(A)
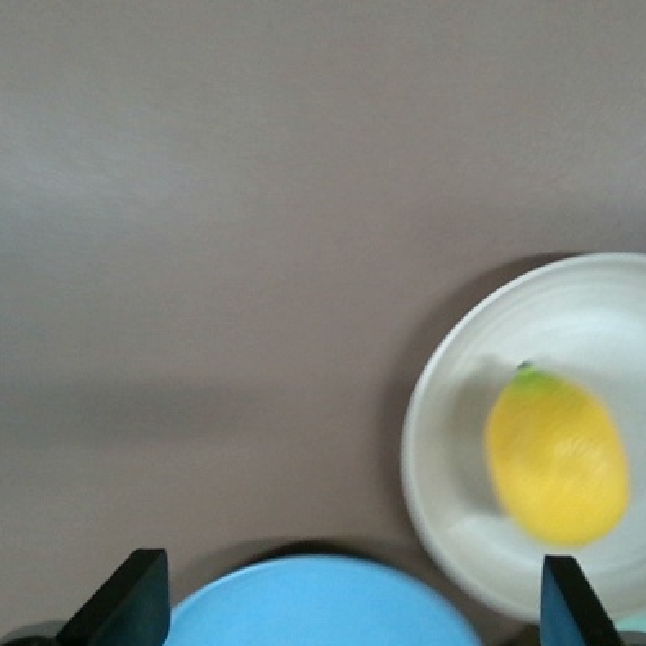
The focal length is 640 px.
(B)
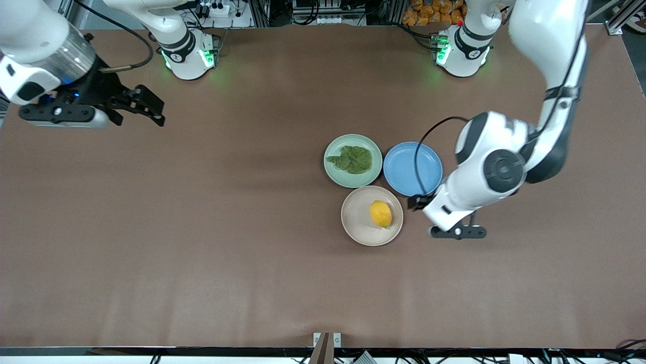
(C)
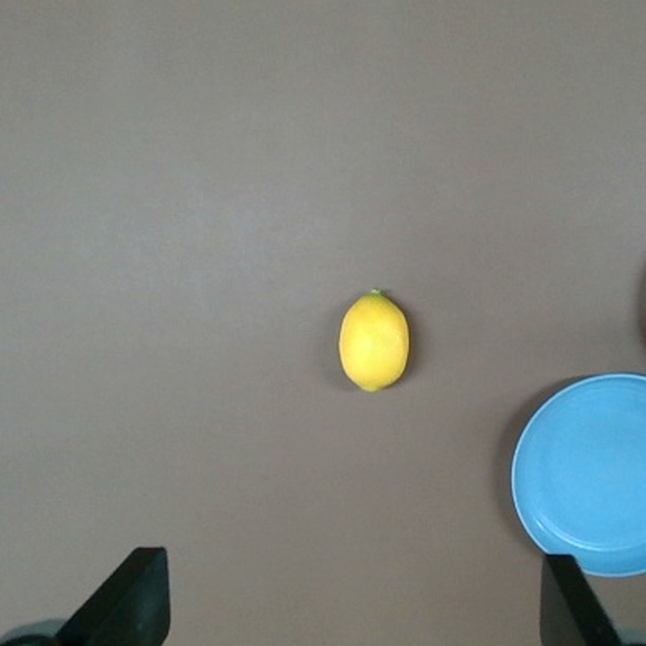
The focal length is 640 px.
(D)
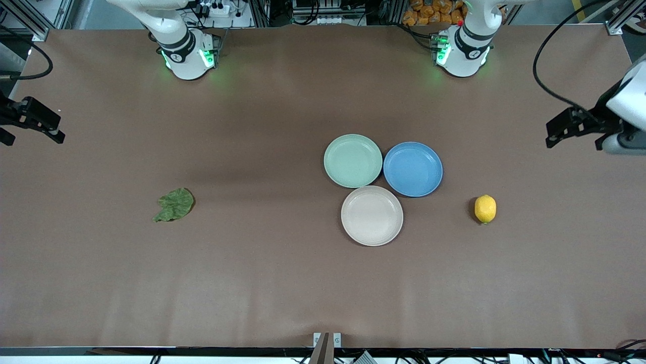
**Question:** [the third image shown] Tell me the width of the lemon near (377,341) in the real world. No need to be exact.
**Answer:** 6 cm.

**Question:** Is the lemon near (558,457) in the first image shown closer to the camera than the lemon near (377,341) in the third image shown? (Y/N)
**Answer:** Y.

